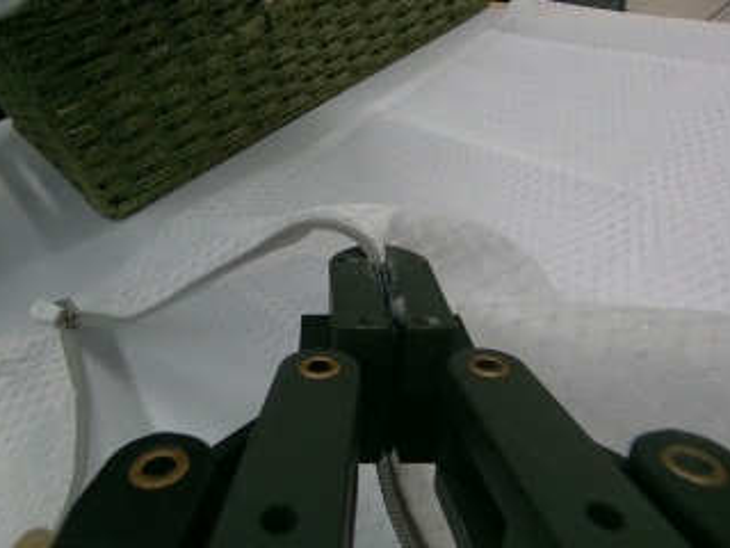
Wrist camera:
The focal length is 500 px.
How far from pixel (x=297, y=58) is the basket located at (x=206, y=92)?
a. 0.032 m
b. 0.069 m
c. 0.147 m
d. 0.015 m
b.
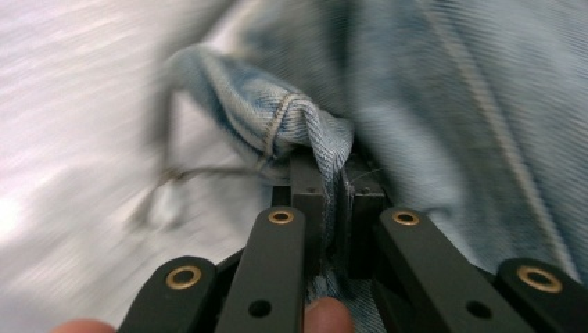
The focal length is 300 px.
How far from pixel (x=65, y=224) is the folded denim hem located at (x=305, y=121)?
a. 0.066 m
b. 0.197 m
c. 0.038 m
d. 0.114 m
d.
